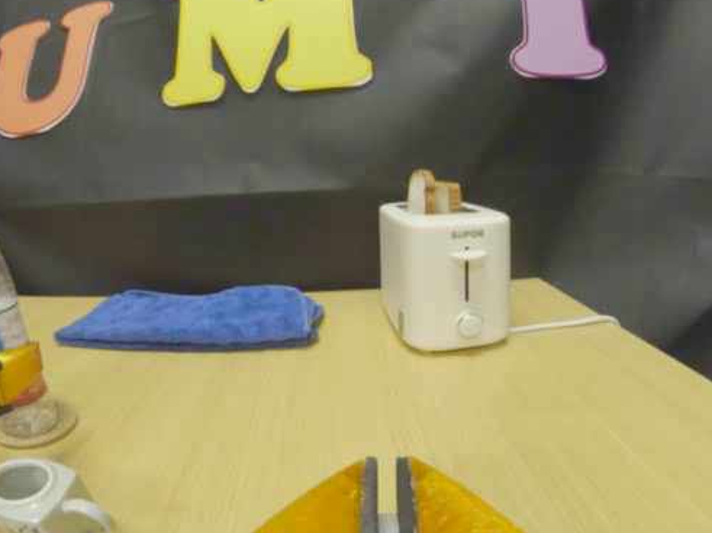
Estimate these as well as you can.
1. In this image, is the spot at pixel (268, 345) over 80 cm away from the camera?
No
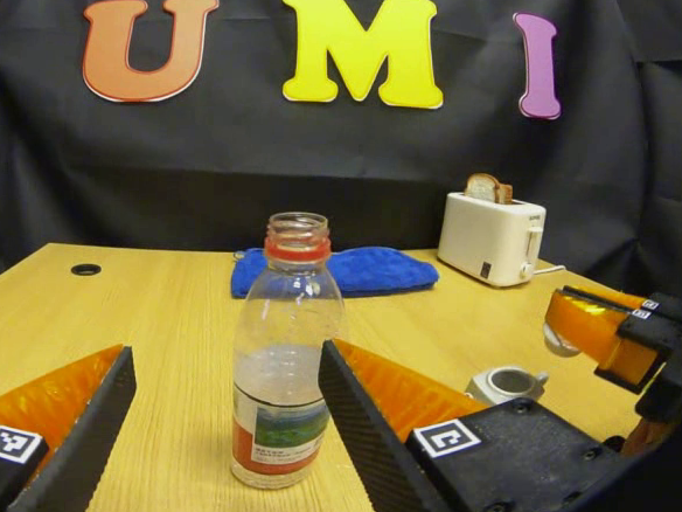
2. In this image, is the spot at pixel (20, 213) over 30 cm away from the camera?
Yes
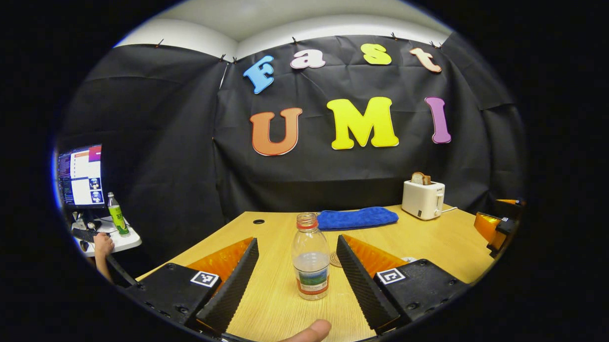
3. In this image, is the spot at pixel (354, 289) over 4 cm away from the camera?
Yes
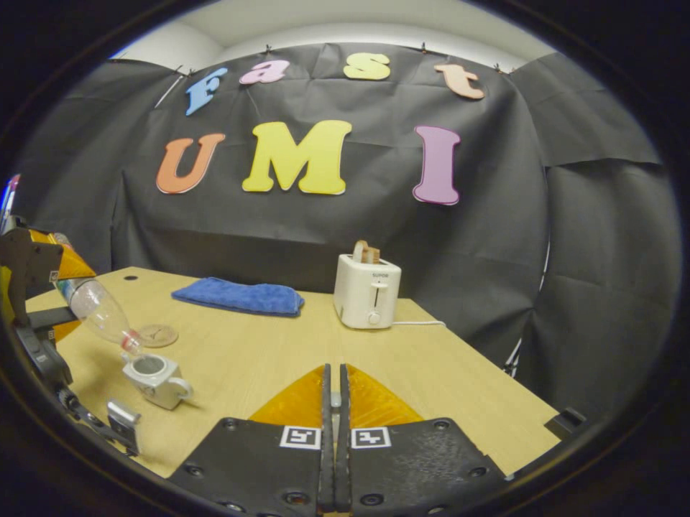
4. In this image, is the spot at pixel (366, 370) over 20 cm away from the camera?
Yes
